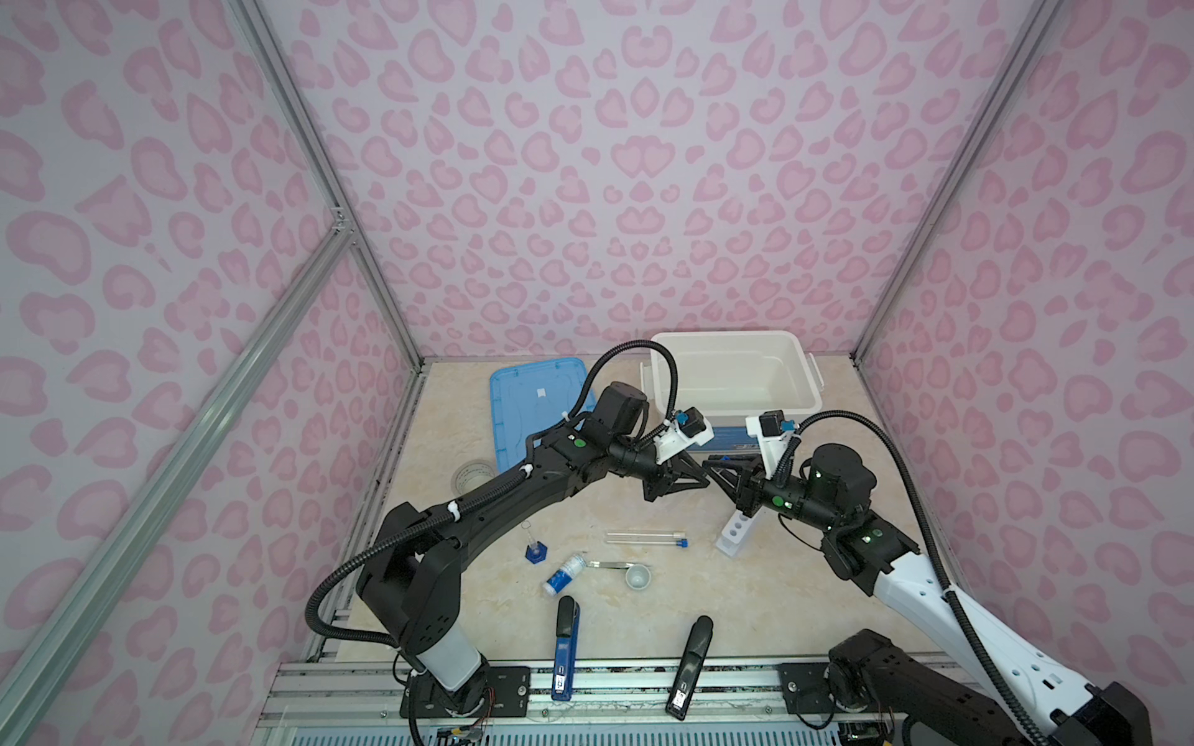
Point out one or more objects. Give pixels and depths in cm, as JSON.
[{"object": "blue black stapler", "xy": [567, 629], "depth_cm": 76.7}, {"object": "small white round cup", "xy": [638, 577], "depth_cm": 85.5}, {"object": "blue hexagonal cap needle", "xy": [535, 552], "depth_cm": 88.9}, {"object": "aluminium diagonal frame bar", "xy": [323, 264], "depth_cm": 84.0}]
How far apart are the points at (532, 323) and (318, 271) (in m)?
0.48
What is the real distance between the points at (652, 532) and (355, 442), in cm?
66.9
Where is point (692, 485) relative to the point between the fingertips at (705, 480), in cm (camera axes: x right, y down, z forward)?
-2.3, 0.7, -1.2
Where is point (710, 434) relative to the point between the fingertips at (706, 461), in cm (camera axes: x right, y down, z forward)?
-0.6, -4.8, -6.4
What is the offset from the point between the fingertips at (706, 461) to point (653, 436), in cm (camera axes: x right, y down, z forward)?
-9.0, -4.6, -8.3
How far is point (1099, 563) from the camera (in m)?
0.67
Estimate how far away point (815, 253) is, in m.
1.04
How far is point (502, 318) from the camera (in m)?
1.17
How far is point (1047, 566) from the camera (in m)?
0.74
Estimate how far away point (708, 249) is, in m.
1.03
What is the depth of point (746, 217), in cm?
98.2
